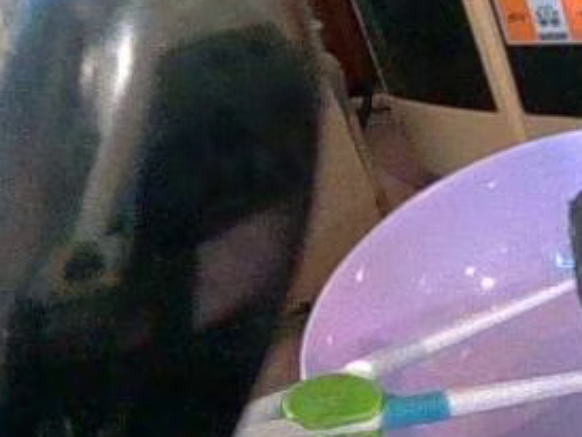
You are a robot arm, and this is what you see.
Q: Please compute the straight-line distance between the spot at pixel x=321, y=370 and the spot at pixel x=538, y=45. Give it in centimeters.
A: 15.5
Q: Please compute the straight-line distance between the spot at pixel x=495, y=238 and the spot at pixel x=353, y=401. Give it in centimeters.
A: 9.6
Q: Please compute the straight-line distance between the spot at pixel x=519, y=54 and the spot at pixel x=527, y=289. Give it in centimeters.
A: 10.2
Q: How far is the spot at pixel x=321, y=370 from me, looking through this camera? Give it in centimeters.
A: 26.7
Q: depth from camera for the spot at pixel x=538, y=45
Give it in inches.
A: 12.8
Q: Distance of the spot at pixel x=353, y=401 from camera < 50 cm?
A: Yes
